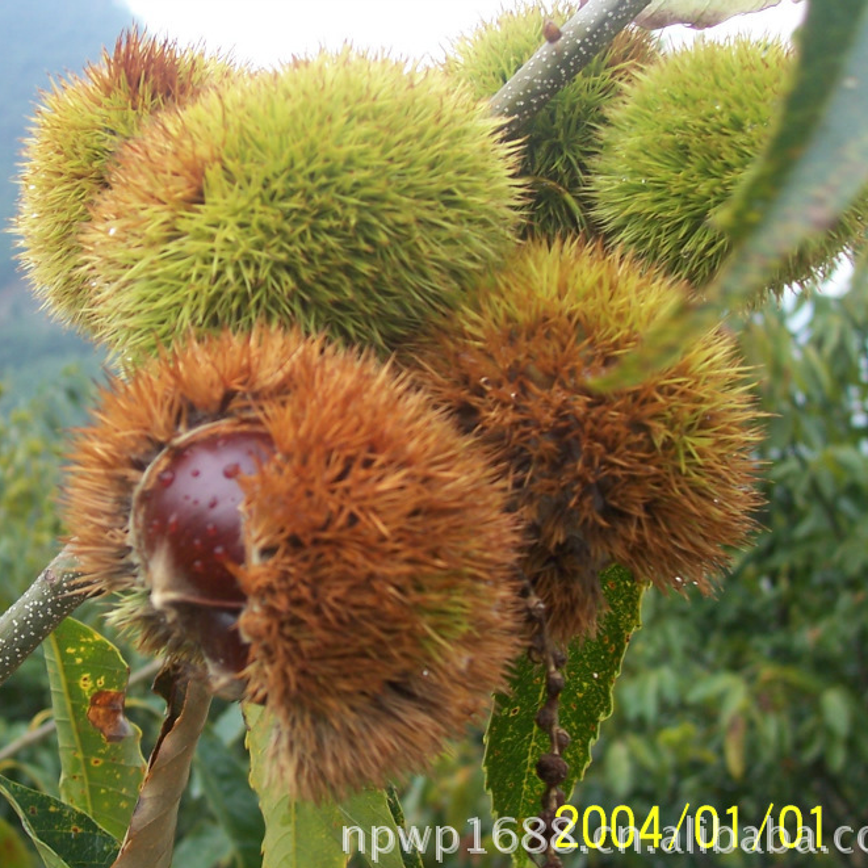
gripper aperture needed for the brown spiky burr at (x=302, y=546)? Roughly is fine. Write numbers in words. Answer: Sixty-seven millimetres
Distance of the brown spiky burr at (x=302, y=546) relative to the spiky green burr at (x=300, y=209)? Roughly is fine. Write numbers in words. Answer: Fifty-nine millimetres
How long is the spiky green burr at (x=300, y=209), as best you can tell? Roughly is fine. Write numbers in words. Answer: Seventy millimetres
